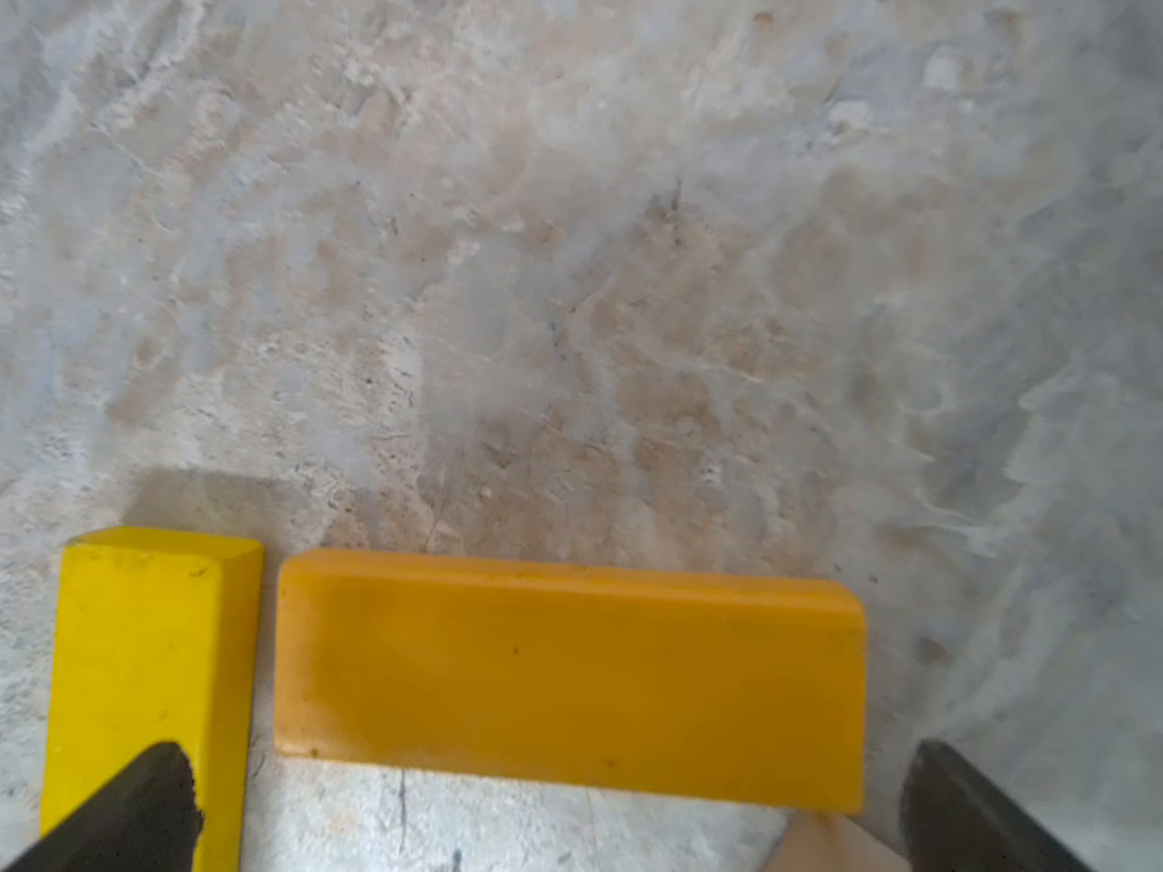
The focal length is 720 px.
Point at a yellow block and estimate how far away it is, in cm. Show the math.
Location: (607, 678)
Opposite edges: (277, 661), (863, 698)
Size in pixels = sqrt((863 - 277)**2 + (698 - 661)**2) = 587 px
Real size ~ 9.1 cm
Distance from the camera = focal length * real size / size in pixels = 720 * 9.1 / 587 = 11.2 cm
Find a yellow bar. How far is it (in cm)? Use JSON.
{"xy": [155, 642], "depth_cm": 12.0}
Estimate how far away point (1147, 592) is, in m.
0.119
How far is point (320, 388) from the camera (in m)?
0.137
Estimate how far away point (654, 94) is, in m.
0.132
